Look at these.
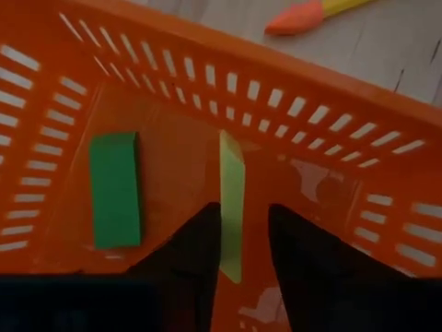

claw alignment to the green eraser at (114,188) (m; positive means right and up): [-0.06, 0.01]
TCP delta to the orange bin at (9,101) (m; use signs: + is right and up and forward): [-0.08, 0.04, 0.01]
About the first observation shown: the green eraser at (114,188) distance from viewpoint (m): 0.12
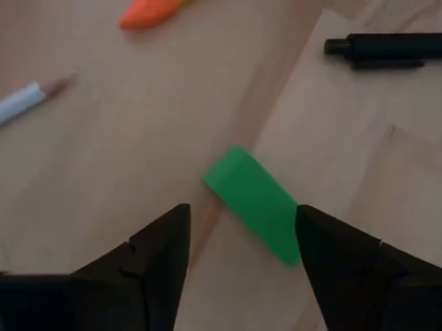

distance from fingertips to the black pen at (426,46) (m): 0.11
